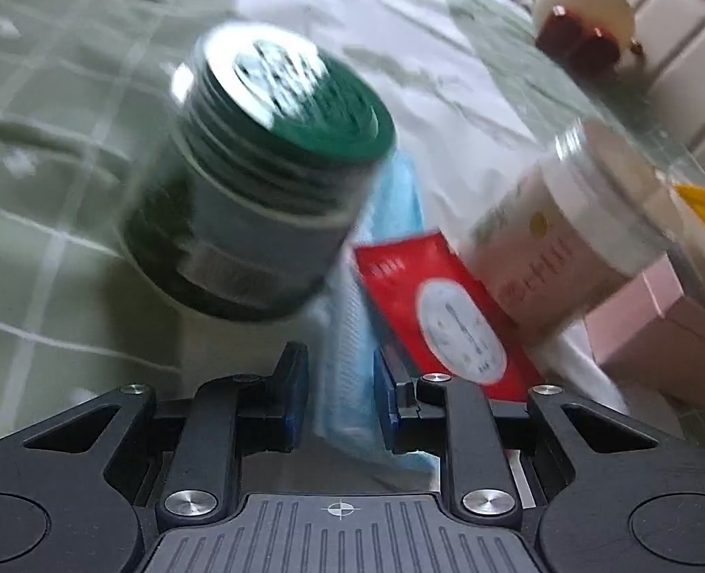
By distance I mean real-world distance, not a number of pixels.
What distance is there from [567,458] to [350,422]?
3.49 inches

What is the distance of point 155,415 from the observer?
0.296 ft

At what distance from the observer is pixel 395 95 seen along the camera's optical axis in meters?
0.344

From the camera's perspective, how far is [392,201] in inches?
9.34

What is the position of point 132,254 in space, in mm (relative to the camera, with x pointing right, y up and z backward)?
(-68, 9, -146)

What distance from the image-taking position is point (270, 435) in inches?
3.82

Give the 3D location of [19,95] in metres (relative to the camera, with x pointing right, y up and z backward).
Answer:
(-0.144, 0.079, -0.173)

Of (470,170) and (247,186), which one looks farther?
(470,170)

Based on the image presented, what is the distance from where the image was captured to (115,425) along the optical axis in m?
0.078

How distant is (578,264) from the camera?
0.196 meters

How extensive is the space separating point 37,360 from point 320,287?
92 millimetres

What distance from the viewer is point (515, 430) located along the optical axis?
0.299 ft

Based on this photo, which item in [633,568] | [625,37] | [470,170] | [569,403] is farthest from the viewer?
[625,37]

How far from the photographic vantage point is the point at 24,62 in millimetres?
185

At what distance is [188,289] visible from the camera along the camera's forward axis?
14.5 cm

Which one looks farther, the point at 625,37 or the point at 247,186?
the point at 625,37

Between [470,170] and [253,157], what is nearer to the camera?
[253,157]

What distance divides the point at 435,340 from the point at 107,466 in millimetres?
137

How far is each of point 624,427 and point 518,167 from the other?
324 millimetres

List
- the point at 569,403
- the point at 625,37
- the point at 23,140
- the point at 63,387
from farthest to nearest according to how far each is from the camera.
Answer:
the point at 625,37 → the point at 23,140 → the point at 63,387 → the point at 569,403

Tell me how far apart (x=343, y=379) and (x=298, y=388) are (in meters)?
0.048

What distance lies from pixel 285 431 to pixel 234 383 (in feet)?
0.046

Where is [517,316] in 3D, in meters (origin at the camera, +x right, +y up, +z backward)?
(0.075, -0.015, -0.224)
